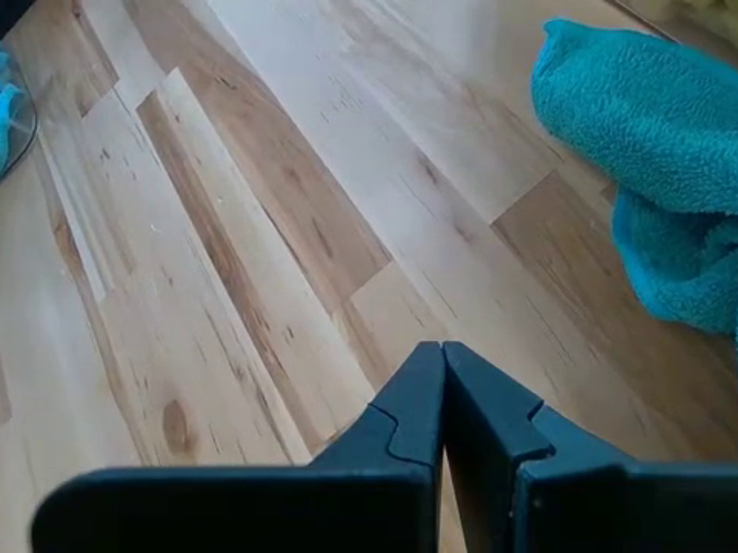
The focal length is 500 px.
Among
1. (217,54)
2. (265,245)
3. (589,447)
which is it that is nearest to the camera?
(589,447)

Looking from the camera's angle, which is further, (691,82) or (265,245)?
(265,245)

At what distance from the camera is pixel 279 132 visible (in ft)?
0.982

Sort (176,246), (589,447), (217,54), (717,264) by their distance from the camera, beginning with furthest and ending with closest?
1. (217,54)
2. (176,246)
3. (717,264)
4. (589,447)

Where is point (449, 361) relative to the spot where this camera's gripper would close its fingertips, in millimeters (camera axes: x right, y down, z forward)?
(-2, -3, -15)

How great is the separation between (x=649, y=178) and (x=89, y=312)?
1.087ft

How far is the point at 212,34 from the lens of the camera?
0.351 metres

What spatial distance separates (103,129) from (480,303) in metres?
0.317

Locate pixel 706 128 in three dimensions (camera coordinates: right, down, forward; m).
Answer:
(0.110, -0.048, 0.155)

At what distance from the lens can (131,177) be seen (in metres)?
0.352

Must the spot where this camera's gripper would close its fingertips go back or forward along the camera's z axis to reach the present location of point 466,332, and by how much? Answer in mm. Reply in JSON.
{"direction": "forward", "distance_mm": 111}

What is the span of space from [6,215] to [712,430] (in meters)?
0.485

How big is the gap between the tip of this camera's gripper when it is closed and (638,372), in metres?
0.116

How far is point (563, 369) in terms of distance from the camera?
0.646ft

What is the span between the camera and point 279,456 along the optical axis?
24.7 centimetres

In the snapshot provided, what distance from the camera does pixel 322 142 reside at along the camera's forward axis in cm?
28.3

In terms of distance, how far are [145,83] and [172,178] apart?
0.094 meters

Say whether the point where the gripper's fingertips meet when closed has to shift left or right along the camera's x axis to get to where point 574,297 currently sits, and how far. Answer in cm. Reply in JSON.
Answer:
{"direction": "right", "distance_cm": 6.8}

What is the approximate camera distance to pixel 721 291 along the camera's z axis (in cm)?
15.1

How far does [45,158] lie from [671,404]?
0.453m

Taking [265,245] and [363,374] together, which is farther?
[265,245]

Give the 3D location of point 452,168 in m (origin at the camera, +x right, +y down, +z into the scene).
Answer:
(0.041, -0.053, 0.242)

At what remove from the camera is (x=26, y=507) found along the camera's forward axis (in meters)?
0.317

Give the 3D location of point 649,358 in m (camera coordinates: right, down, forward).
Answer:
(0.107, 0.031, 0.184)

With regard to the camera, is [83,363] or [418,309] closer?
[418,309]

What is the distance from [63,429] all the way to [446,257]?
0.264 meters

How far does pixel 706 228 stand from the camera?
168 millimetres
